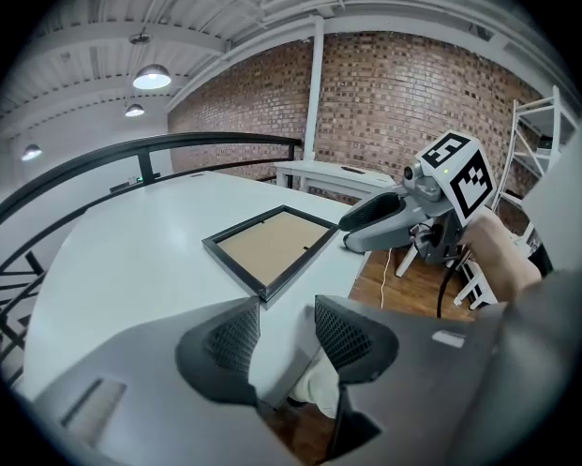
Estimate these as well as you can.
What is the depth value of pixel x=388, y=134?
Approx. 42.1in.
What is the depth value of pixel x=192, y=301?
Approx. 4.1in.
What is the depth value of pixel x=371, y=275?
Approx. 42.4in.
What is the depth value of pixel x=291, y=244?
Approx. 6.5in.
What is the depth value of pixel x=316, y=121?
Approx. 54.1in.
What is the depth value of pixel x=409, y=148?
Approx. 40.3in.
